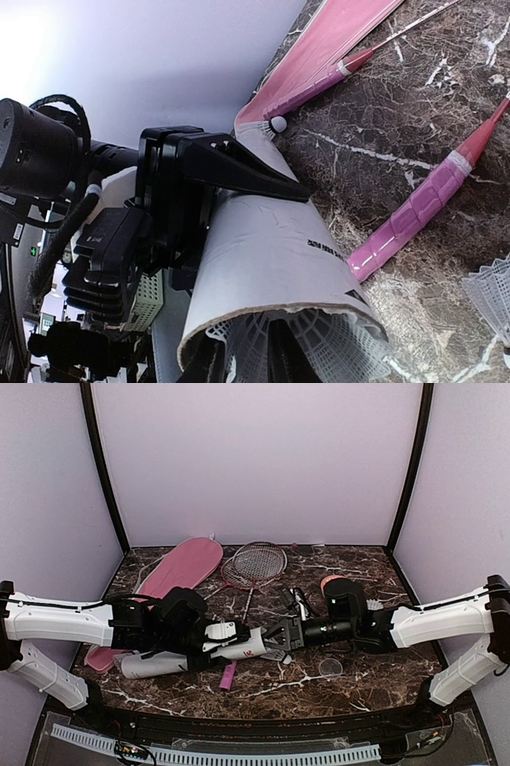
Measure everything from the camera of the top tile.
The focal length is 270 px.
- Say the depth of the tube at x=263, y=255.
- 9 centimetres.
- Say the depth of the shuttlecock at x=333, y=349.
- 10 centimetres.
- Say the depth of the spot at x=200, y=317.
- 7 centimetres.
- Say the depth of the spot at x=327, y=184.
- 32 centimetres.
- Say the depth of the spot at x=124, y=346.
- 226 centimetres.
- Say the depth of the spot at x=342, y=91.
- 34 centimetres.
